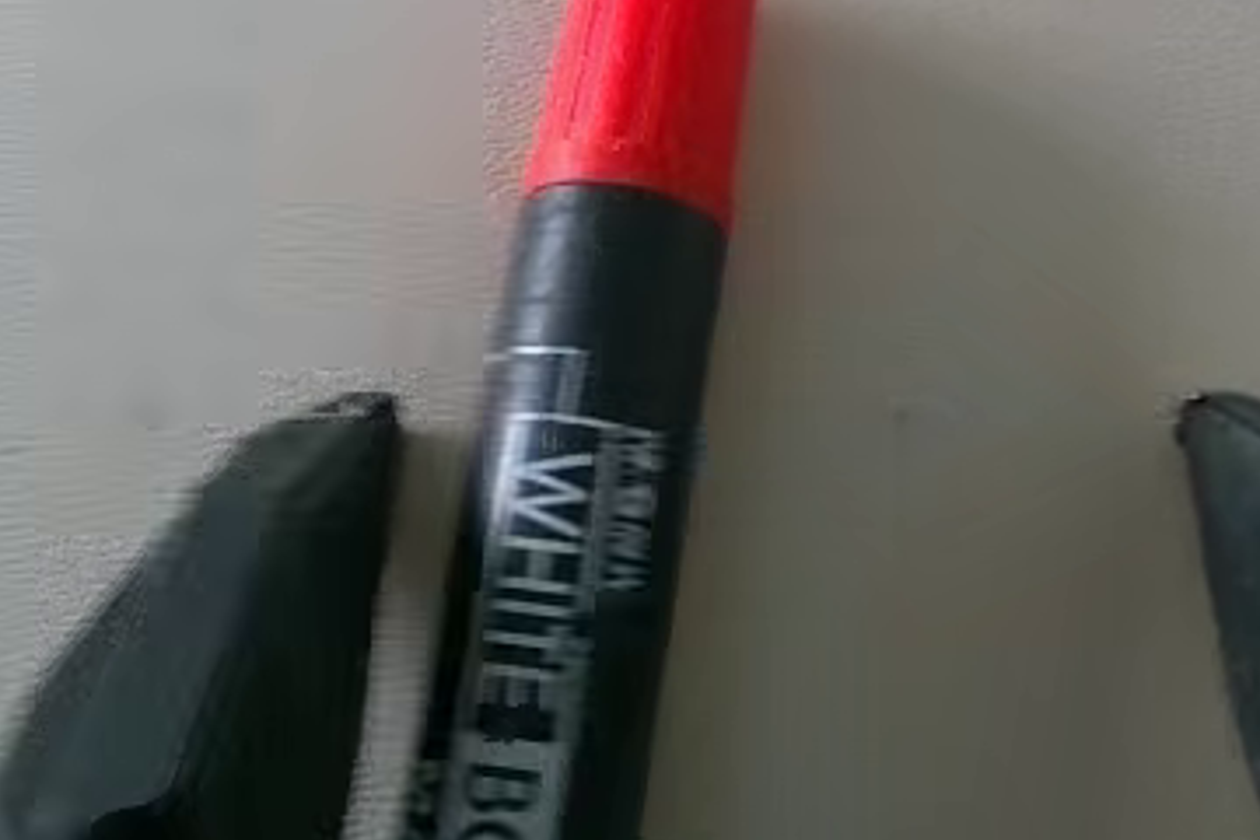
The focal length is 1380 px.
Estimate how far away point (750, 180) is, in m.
0.134
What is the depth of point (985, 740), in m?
0.121
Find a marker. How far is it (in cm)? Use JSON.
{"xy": [579, 421], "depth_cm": 11.2}
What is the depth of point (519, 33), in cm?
13.3
